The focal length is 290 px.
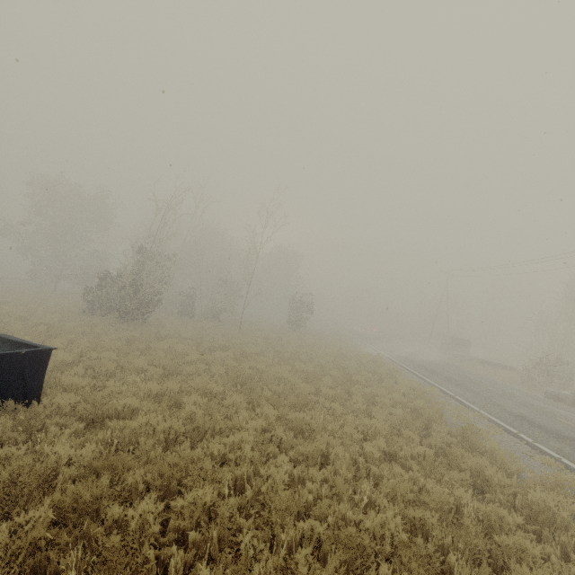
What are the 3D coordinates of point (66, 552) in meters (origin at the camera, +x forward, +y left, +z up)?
(3.36, 2.59, -3.10)

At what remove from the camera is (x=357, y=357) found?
1942cm

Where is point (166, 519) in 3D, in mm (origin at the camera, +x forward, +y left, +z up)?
(4418, 1857, -3569)

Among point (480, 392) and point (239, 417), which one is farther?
point (480, 392)

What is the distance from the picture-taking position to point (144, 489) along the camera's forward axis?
14.8ft

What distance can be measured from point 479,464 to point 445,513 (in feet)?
7.49

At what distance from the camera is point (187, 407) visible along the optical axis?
735 centimetres

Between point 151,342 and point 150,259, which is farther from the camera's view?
point 150,259

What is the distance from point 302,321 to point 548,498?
27235 millimetres

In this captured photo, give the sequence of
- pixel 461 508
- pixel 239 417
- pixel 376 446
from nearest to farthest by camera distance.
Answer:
pixel 461 508, pixel 376 446, pixel 239 417

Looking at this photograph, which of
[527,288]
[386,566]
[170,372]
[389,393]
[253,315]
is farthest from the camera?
[527,288]

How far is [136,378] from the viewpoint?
855cm

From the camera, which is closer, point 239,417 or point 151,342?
point 239,417

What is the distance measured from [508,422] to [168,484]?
12470 millimetres

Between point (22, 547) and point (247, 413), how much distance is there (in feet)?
15.9

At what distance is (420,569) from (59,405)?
24.4 feet

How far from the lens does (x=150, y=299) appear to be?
20.6m

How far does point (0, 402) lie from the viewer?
6.14m

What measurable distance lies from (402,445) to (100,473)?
22.6ft

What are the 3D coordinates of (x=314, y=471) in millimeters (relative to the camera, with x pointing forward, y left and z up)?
(5711, -526, -3650)

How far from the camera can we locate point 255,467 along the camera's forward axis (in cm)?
568

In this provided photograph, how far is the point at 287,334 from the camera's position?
1076 inches
